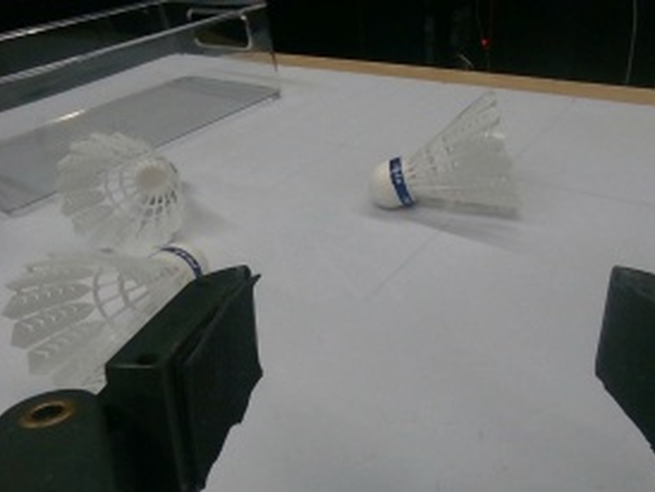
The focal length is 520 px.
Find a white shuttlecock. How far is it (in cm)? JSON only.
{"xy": [455, 173], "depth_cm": 26.0}
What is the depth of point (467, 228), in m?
0.269
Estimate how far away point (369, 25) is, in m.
1.513
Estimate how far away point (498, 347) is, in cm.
19.9
